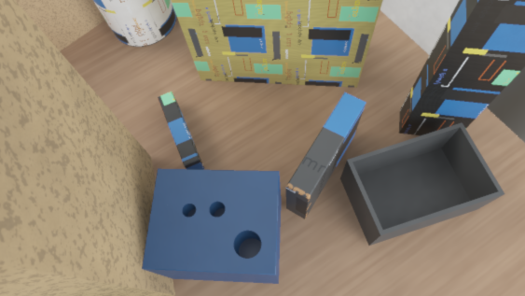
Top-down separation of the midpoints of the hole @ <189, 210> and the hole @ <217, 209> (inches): 0.7
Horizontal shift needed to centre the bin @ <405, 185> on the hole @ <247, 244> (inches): 5.1
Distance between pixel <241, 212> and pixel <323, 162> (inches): 2.6
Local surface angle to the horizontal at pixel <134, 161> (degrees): 90
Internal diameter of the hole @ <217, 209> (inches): 0.4
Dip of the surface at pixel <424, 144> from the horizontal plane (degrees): 90
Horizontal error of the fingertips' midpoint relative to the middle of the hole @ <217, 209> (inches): 3.0
